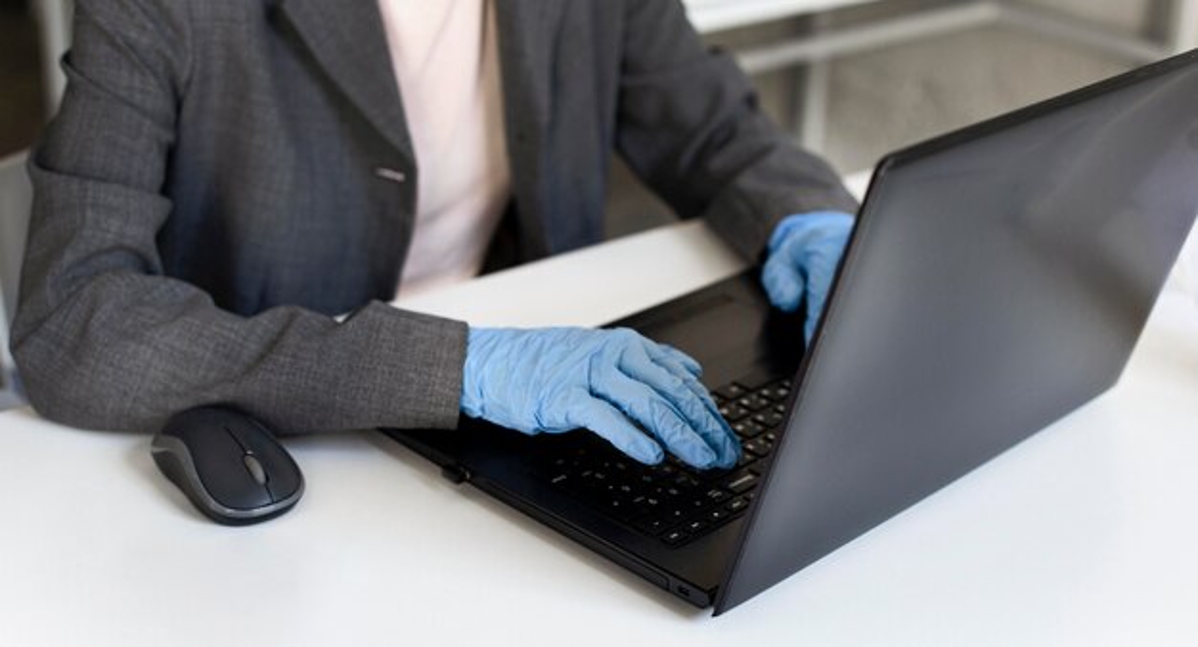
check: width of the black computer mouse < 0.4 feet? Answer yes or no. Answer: Yes.
